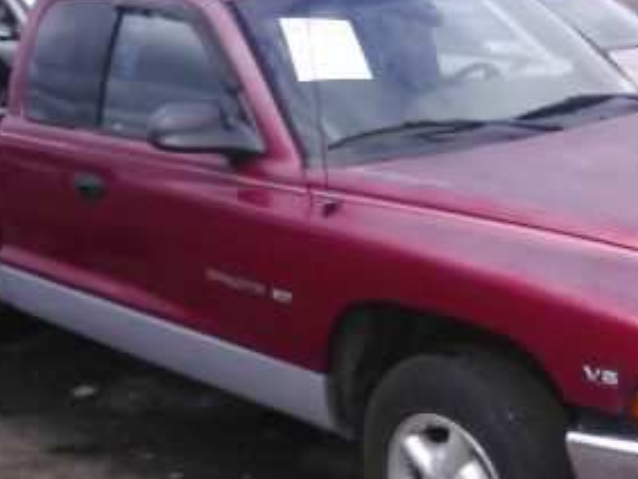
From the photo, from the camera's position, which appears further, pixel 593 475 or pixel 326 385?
pixel 326 385

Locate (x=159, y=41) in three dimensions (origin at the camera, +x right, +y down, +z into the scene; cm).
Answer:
(-56, -70, 462)

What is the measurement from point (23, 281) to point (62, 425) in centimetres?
63

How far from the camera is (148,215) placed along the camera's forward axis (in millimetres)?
4462

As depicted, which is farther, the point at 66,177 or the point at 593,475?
the point at 66,177

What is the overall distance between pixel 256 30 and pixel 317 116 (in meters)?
0.42

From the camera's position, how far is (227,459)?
4920mm

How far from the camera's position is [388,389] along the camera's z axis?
366cm

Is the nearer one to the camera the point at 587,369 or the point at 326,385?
the point at 587,369

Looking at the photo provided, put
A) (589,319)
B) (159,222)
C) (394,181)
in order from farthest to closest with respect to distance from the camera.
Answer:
1. (159,222)
2. (394,181)
3. (589,319)

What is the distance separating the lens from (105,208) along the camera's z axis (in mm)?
4686

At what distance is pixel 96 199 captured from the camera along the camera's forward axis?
473cm

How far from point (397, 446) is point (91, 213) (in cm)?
166

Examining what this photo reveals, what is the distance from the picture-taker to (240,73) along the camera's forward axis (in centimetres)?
416

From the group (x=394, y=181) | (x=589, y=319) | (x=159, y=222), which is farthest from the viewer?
(x=159, y=222)

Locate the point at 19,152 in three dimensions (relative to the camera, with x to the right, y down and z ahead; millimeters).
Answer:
(-1180, -343, 5159)

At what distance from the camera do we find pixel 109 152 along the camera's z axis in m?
4.66

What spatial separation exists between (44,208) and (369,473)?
1942mm

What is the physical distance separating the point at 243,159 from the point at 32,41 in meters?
1.61

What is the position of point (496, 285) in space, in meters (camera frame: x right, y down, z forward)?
(0.46, 0.12, 3.26)

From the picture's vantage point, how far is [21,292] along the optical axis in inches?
211

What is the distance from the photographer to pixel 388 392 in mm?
3656

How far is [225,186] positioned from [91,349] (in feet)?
8.16
